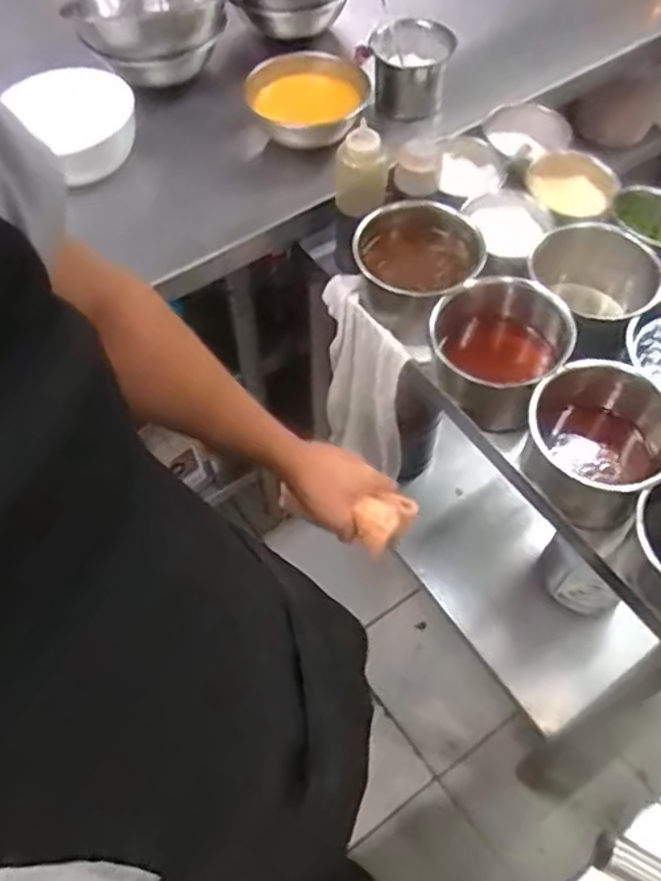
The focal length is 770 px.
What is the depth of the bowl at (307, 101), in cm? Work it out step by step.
Edges: (242, 91), (371, 91)
Real span ≈ 17.6 cm
Span in pixels = 371 − 242 = 129 px
Distance from the camera = focal length × real span / span in pixels = 770 × 17.6 / 129 = 105.1 cm
